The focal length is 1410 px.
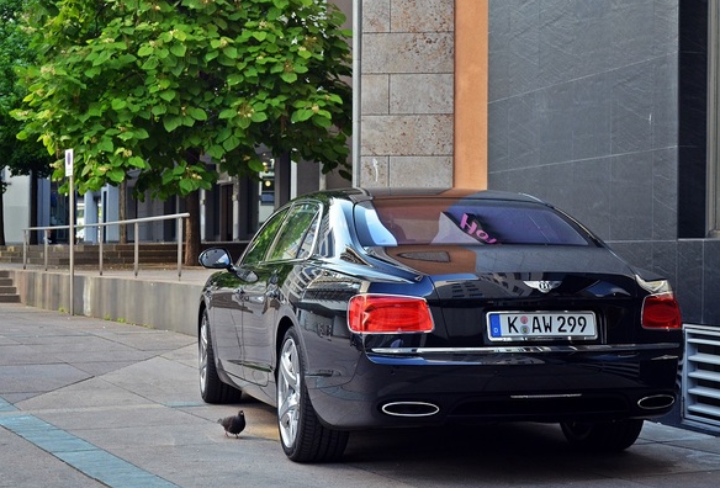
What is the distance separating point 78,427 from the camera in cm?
898

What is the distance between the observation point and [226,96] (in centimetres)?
2425

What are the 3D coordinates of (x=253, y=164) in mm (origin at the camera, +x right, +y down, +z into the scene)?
(-1868, -1393, 24686)

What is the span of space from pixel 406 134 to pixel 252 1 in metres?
9.42

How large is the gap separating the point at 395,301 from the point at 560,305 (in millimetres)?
789

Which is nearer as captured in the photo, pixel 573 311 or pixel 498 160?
pixel 573 311

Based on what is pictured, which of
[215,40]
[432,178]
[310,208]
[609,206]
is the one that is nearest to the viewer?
[310,208]

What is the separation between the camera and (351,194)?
814 cm

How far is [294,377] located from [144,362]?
6.21 meters

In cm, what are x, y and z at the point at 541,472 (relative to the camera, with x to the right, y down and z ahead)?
(92, 116, 713)

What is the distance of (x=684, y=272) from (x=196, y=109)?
52.0 feet

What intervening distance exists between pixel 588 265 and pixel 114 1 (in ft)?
62.6

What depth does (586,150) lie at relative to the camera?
1071cm

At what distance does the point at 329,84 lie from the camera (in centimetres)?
2540

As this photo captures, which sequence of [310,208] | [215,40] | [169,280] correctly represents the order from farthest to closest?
[215,40]
[169,280]
[310,208]

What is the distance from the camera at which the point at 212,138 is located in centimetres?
2428

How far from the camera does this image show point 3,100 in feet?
143

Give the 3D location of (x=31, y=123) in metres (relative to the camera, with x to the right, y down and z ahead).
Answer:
(-5.95, -2.18, 25.53)

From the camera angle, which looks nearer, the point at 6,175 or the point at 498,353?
the point at 498,353

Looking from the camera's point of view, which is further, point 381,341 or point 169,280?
point 169,280

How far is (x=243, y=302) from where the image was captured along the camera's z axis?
885 centimetres

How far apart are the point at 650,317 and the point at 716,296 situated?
1.97 meters

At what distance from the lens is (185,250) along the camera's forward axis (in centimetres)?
2594
